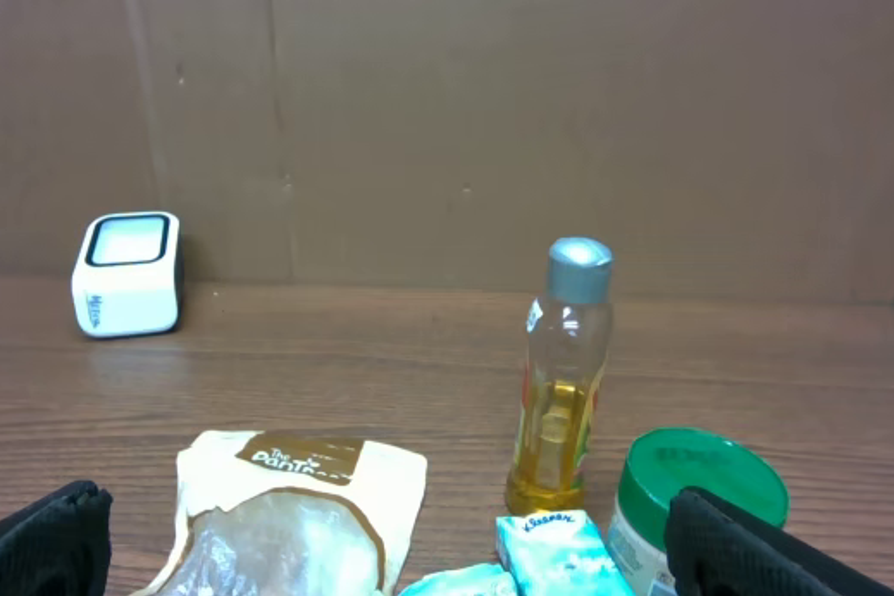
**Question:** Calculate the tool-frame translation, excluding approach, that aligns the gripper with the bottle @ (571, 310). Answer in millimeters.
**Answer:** 83 mm to the right; 45 mm down

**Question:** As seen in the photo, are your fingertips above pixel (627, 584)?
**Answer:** yes

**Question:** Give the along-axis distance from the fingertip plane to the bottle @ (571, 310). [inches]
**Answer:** 7.1 in

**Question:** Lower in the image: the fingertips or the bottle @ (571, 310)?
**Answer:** the fingertips

